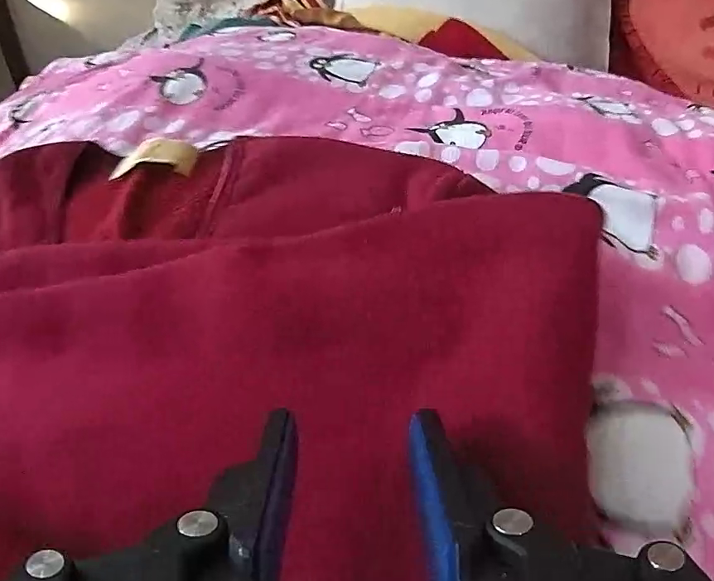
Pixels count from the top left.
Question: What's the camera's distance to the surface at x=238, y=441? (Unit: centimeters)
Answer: 15.7

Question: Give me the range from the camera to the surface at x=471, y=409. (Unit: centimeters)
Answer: 13.6

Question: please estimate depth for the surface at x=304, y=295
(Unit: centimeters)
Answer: 17.2

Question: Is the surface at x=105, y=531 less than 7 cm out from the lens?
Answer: nope

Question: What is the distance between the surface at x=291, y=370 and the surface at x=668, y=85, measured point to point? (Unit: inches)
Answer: 25.2

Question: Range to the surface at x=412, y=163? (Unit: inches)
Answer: 8.4

